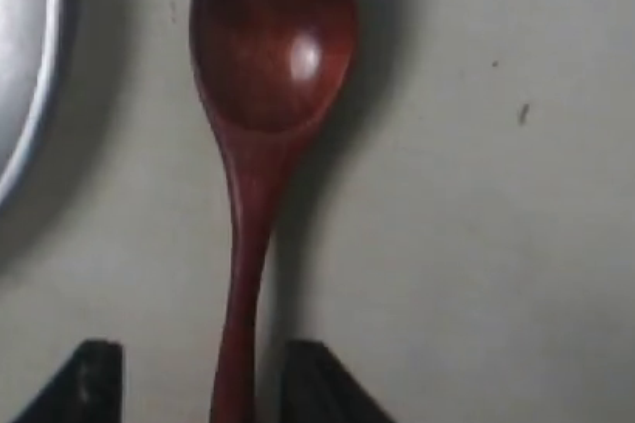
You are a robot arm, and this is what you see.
From the wrist cam's viewpoint, getting the tool on the reddish-brown spoon means going up.
Aligning the TCP with the reddish-brown spoon requires a shift to the right.
The fingertips would come level with the reddish-brown spoon after a forward move of 7.6 cm.
